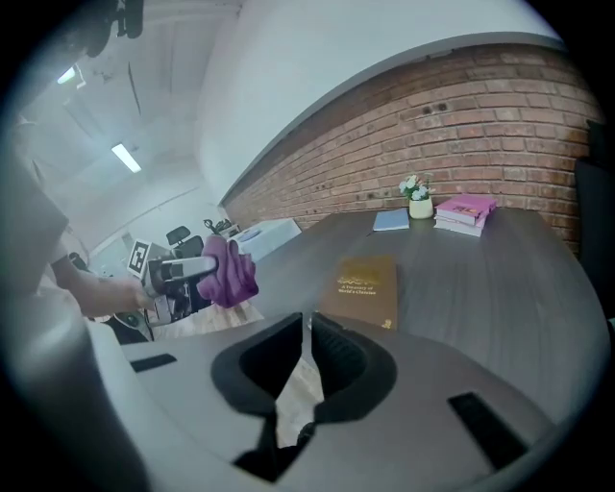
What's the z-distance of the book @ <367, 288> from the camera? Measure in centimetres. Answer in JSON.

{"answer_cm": 27.5}

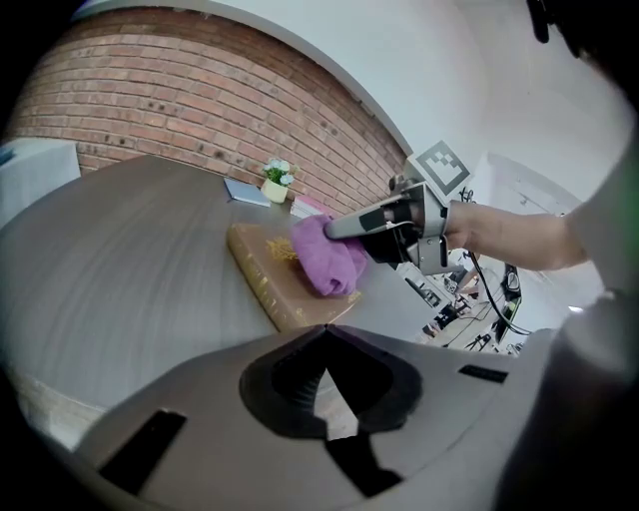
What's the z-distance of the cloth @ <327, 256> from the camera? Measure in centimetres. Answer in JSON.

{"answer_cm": 17.6}

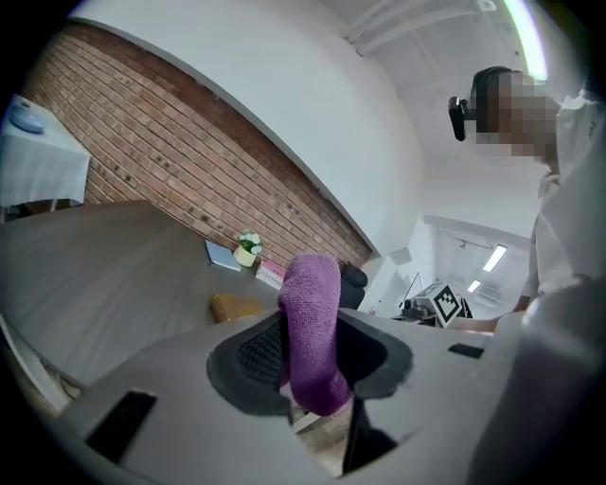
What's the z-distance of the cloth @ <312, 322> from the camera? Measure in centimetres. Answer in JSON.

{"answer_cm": 8.5}

